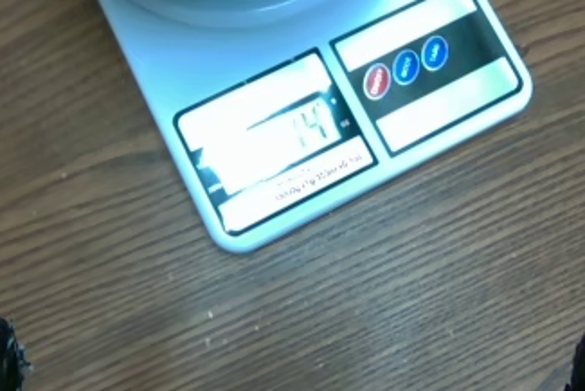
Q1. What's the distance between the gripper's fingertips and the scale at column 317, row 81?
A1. 162 mm

